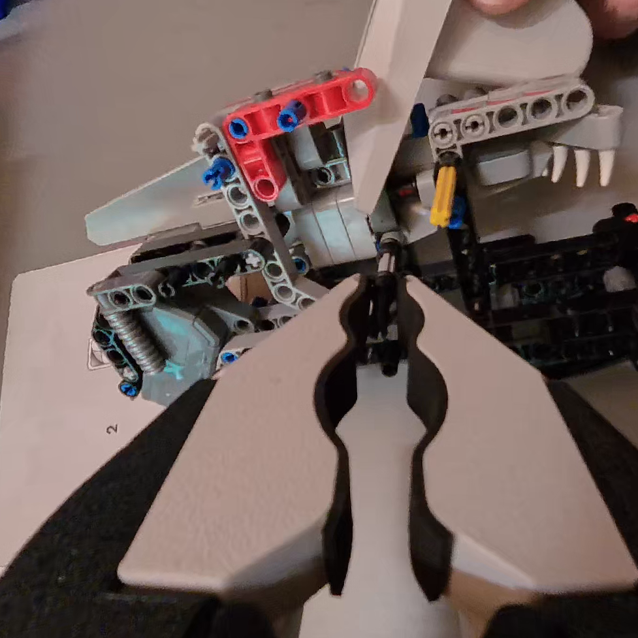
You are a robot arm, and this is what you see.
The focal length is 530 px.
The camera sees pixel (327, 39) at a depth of 25 cm.
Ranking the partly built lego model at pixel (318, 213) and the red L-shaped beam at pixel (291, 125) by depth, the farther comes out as the partly built lego model.
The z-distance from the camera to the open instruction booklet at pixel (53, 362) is 26 cm.
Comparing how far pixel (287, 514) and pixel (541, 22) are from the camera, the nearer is pixel (287, 514).
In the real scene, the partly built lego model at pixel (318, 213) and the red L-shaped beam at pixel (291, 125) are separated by 3 cm, point to point.
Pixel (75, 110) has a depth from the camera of 30 cm.
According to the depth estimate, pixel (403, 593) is 17 cm from the camera.
